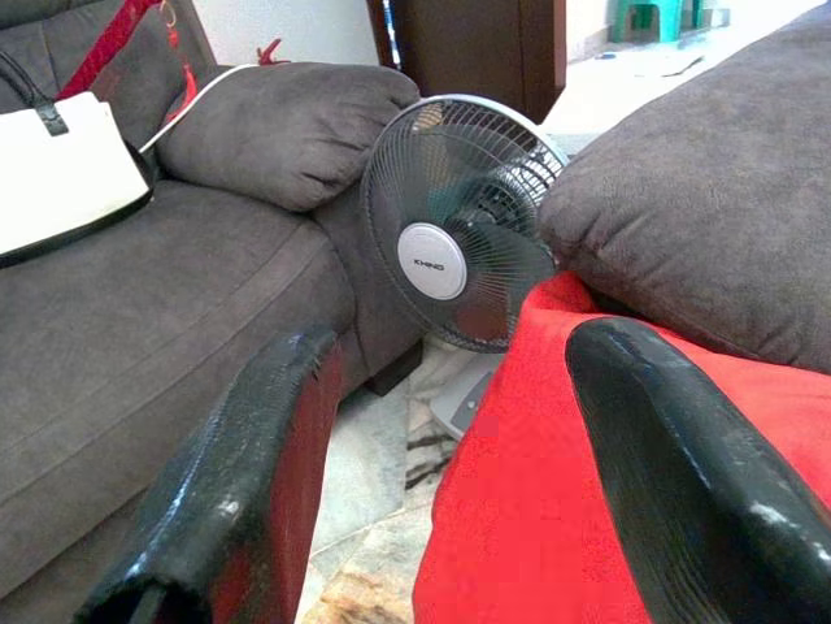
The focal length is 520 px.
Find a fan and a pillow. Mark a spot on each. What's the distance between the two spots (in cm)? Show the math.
Fan: pixel (460, 174), depth ~ 61.7 cm
Pillow: pixel (691, 213), depth ~ 34.2 cm
Gap in the image plane ~ 16.1 cm
Depth gap = 61.7 - 34.2 = 27.5 cm
Straight-line distance = sqrt(gap in the image plane**2 + depth gap**2) = sqrt(16.1**2 + 27.5**2) = 31.9 cm
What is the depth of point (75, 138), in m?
0.81
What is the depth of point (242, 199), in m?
0.79
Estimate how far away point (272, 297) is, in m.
0.70
